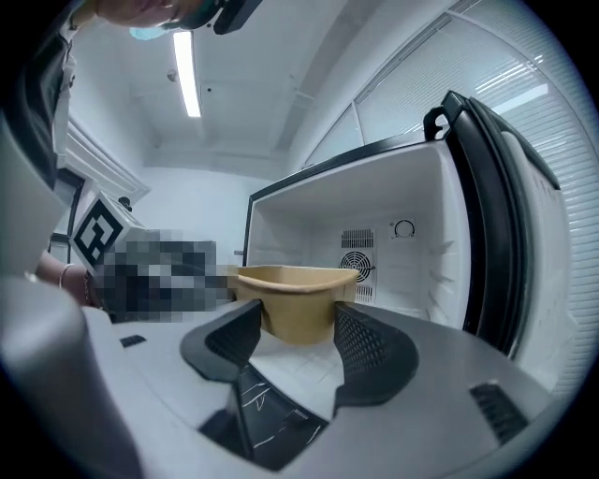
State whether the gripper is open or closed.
The gripper is partly open, with its jaws around the tub.

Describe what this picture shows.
A wrist or hand-held gripper camera looks past its two dark jaws at a tan tub, with an open white-lined compartment with a black-edged door behind it in a white room.

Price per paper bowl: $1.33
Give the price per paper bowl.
$1.33 per bowl

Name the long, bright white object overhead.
It is a ceiling light.

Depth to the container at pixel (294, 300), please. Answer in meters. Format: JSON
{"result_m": 0.09}

